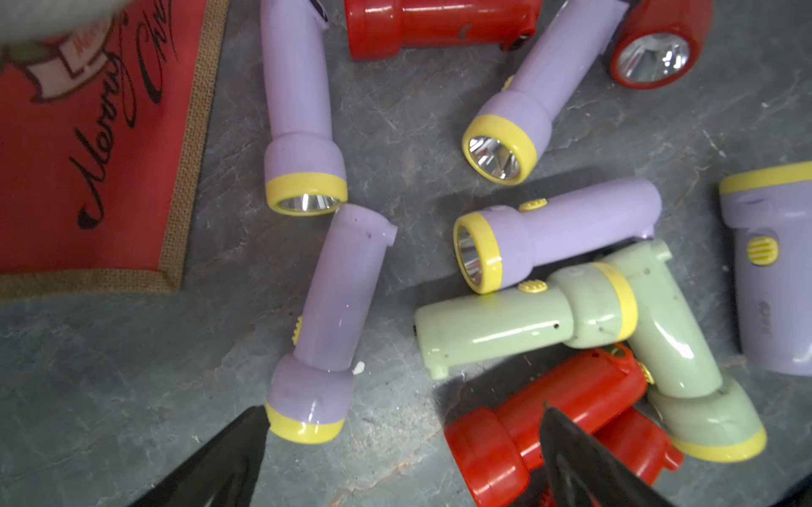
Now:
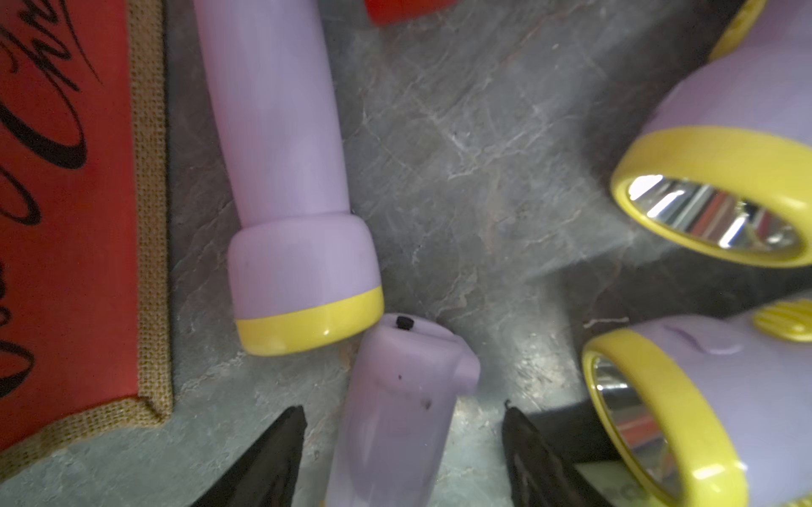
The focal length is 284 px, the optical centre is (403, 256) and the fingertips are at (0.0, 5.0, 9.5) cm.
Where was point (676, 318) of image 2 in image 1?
[491, 210]
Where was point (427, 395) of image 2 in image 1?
[369, 230]
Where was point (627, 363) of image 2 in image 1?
[467, 222]
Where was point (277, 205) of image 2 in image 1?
[297, 126]
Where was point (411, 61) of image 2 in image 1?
[369, 82]
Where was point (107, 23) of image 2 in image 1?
[189, 29]
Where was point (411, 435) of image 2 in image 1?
[359, 252]
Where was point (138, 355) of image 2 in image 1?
[163, 238]
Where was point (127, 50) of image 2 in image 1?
[197, 46]
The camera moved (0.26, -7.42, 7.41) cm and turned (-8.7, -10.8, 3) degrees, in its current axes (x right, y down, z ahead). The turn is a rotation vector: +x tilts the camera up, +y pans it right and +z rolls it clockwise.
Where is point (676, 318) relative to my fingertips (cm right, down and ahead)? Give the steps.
Match in image 1: (491, 210)
Lens distortion: small
Corrected for the turn = (491, 210) rotated by (8.7, 10.8, -3) degrees = (555, 152)
Parallax in y = 152 − 318 = -166 px
Pixels from centre = 152 − 256 = -104 px
Depth = (focal length × move down − pixels from centre × move ahead) / parallax = (284 × (-7.42) − (-104) × 7.41) / (-166) = (-2107.28 − (-770.64)) / (-166) = -1336.64 / (-166) = 8.1 cm
Right of the camera = (x − centre x) × depth / focal length = (676 − 403) × 8.1 / 284 = 7.8 cm
Down from the camera = (y − centre y) × depth / focal length = (318 − 256) × 8.1 / 284 = 1.8 cm
Offset = (right, down, depth) − fingertips = (7.8, 1.8, 8.1) − (0.0, 5.0, 9.5) = (7.8, -3.2, -1.4) cm
Between the fingers? no
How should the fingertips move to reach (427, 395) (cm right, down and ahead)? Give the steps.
Match in image 1: (369, 230)
Lens distortion: small
Corrected for the turn = (369, 230) rotated by (8.7, 10.8, -3) degrees = (420, 186)
Parallax in y = 186 − 395 = -209 px
Pixels from centre = 186 − 256 = -70 px
Depth = (focal length × move down − pixels from centre × move ahead) / parallax = (284 × (-7.42) − (-70) × 7.41) / (-209) = (-2107.28 − (-518.7)) / (-209) = -1588.58 / (-209) = 7.6 cm
Right of the camera ≈ 0.6 cm
Down from the camera ≈ 3.5 cm
Offset = (right, down, depth) − fingertips = (0.6, 3.5, 7.6) − (0.0, 5.0, 9.5) = (0.6, -1.5, -1.9) cm
Between the fingers? no
